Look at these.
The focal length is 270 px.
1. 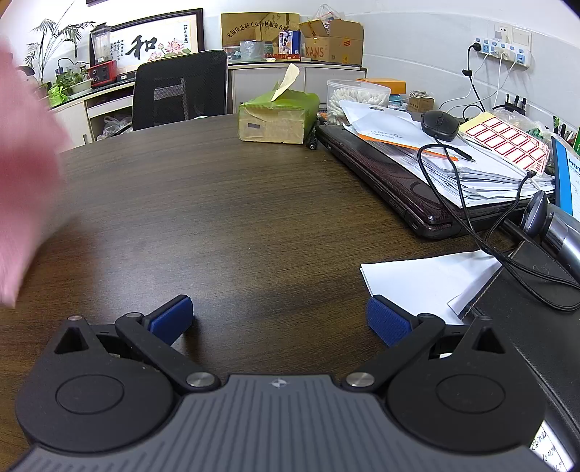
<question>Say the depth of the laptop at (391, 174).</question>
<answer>23.1 cm</answer>
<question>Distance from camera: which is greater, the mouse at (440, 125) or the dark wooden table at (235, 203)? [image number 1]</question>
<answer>the mouse</answer>
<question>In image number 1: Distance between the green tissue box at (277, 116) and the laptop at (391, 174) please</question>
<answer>18.8 cm</answer>
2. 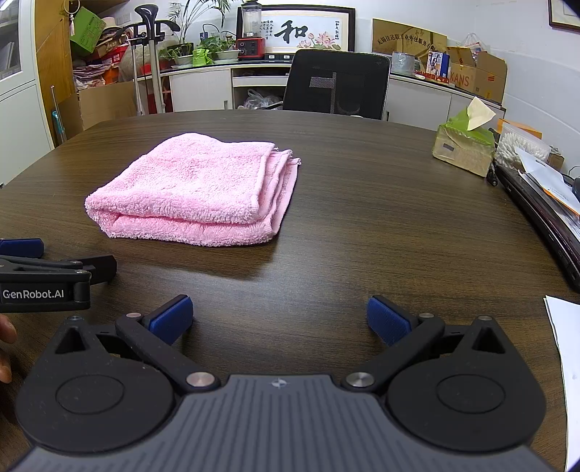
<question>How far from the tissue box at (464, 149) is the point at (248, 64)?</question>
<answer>136.8 cm</answer>
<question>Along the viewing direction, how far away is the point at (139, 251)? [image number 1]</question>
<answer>19.3 cm</answer>
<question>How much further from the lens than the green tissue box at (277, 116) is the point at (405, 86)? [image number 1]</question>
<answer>69.7 cm</answer>
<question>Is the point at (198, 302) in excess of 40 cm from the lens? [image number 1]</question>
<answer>no</answer>
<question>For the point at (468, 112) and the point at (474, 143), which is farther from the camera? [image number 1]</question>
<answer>the point at (468, 112)</answer>
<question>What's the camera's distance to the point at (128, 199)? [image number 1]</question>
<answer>25.4 cm</answer>
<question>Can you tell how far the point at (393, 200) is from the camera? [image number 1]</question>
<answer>21.6 cm</answer>
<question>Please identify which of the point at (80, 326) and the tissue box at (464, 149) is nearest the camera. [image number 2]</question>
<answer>the point at (80, 326)</answer>
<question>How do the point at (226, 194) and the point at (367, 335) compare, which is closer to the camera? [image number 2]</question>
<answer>the point at (367, 335)</answer>
